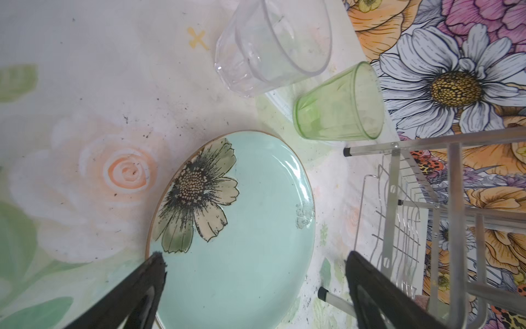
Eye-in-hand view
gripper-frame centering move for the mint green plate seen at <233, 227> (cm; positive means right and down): -2.3, 6.2
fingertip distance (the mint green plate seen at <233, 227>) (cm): 10.6
